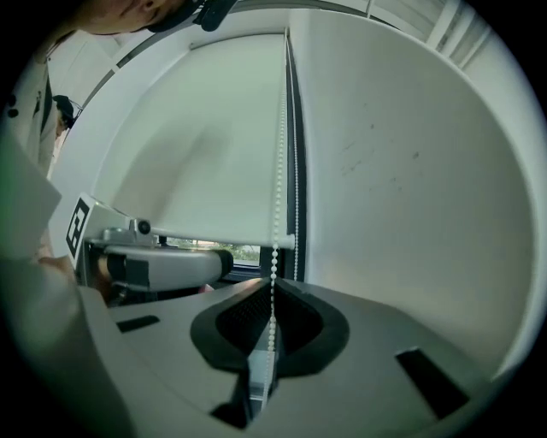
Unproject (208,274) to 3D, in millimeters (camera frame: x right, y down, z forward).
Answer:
(-45, 39, 80)

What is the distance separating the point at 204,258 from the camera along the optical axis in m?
0.080

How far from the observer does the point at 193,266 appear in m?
0.075

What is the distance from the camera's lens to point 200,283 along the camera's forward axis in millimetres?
78

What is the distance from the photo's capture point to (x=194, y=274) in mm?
75

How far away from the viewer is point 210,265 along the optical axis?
0.267 feet

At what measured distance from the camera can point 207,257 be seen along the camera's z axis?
0.265 ft

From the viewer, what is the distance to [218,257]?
0.285ft

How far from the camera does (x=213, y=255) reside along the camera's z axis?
84mm

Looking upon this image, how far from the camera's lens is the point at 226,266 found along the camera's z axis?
91 millimetres
